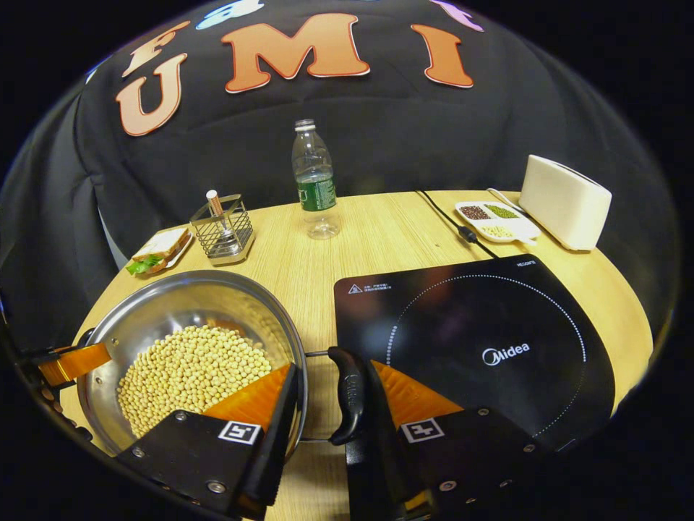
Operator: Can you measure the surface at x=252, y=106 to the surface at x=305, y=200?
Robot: 0.350 m
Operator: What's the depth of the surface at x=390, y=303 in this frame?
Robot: 0.202 m
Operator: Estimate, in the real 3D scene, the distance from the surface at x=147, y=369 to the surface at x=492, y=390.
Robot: 0.334 m
